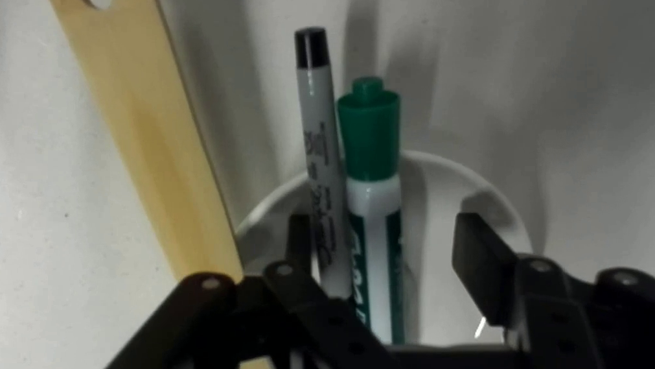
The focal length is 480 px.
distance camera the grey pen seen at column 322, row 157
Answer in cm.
15.2
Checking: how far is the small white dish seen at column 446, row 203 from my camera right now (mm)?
184
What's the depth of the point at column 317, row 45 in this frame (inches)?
5.5
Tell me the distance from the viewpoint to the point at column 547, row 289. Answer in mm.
114
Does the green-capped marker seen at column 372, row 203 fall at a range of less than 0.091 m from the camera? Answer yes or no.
No
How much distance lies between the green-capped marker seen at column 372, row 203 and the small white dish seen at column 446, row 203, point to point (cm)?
4.0
